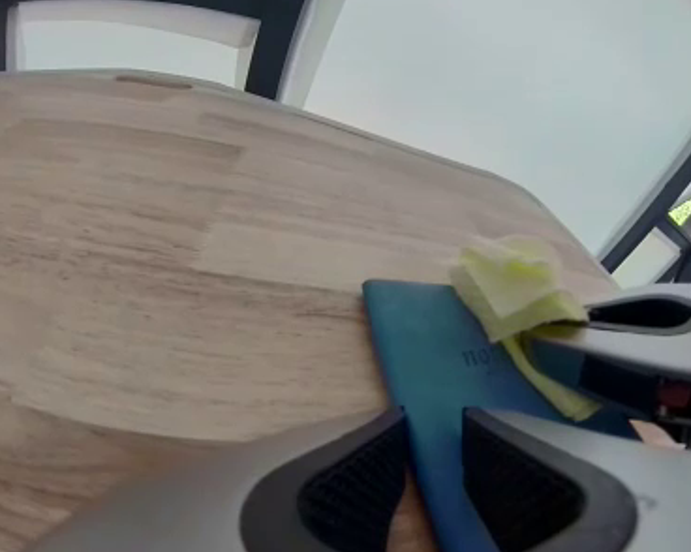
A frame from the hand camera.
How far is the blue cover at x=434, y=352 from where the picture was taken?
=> 128mm
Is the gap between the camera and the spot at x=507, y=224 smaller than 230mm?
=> no
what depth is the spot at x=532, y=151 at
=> 763mm
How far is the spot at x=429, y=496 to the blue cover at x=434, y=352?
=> 63mm
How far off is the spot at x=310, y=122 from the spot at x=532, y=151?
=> 811mm
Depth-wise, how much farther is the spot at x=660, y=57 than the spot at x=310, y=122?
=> 74mm
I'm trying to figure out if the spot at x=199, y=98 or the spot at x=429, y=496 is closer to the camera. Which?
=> the spot at x=429, y=496
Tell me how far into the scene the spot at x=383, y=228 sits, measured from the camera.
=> 215mm
